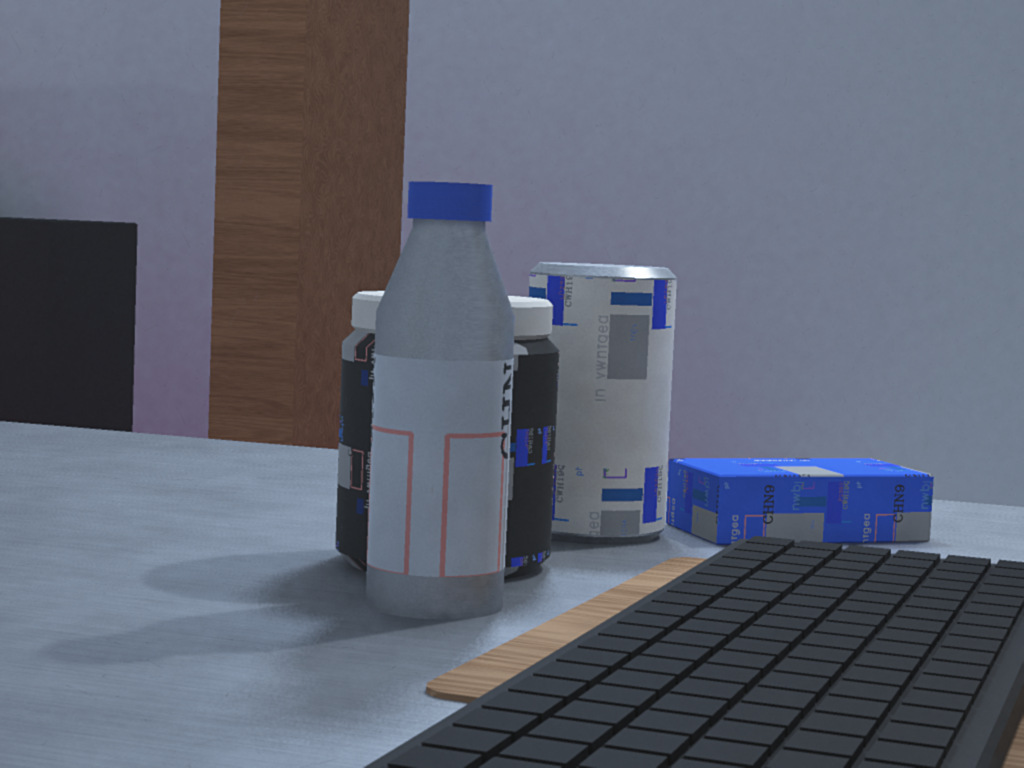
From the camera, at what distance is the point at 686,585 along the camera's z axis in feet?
2.079

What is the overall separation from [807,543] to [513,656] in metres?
0.183

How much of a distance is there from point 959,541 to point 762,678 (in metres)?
0.383

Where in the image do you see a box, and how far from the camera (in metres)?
(799, 500), 0.844 metres

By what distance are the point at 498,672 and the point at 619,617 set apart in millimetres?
46

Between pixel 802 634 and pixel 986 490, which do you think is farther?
pixel 986 490

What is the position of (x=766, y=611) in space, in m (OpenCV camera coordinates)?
(0.083, 0.074, 0.608)

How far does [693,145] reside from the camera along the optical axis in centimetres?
502.3

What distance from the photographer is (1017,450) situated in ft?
19.277

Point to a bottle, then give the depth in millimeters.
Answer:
(441, 415), 646 millimeters

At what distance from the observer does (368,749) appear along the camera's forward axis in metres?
0.488

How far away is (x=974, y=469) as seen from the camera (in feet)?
18.935

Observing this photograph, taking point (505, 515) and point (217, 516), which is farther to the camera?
point (217, 516)

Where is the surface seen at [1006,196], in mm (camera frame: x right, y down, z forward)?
(1518, -576, 5739)

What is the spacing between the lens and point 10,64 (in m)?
3.954

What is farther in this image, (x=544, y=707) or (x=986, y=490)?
(x=986, y=490)

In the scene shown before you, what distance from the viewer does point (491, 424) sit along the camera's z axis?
65.4cm

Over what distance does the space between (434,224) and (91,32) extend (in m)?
3.578

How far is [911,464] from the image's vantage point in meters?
5.612
